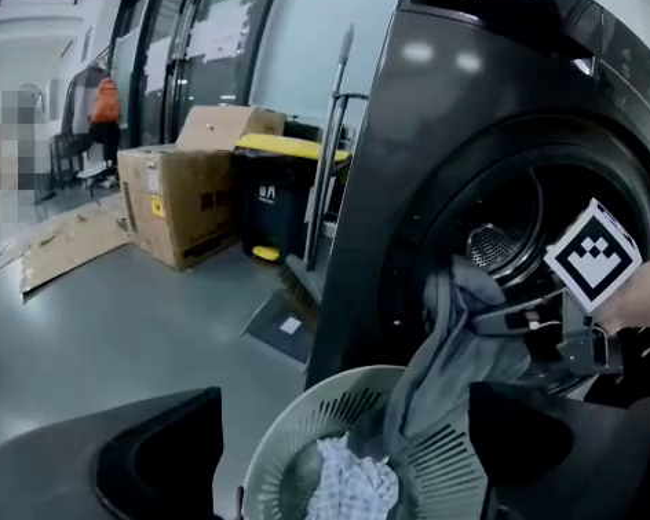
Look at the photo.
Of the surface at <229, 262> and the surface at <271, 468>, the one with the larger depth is the surface at <229, 262>.
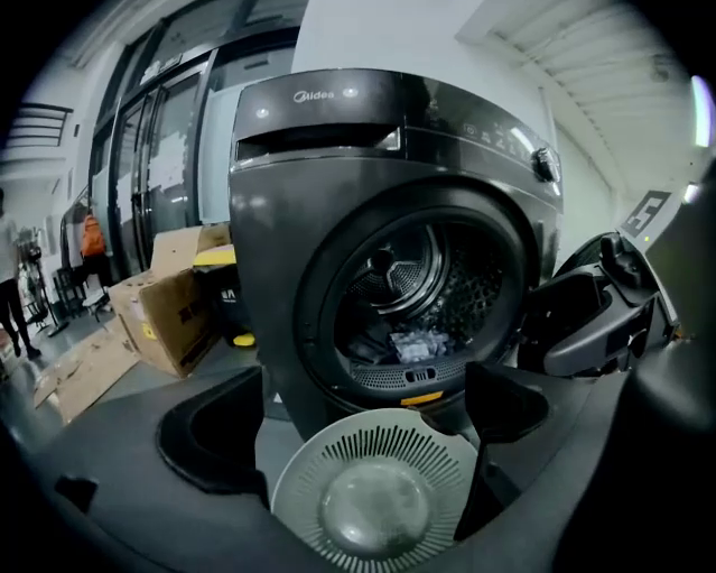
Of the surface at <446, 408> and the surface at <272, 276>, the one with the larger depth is the surface at <446, 408>.
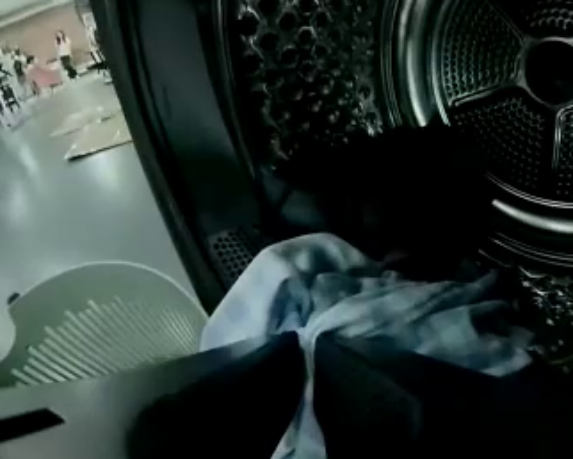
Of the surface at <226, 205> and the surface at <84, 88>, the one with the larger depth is the surface at <84, 88>.
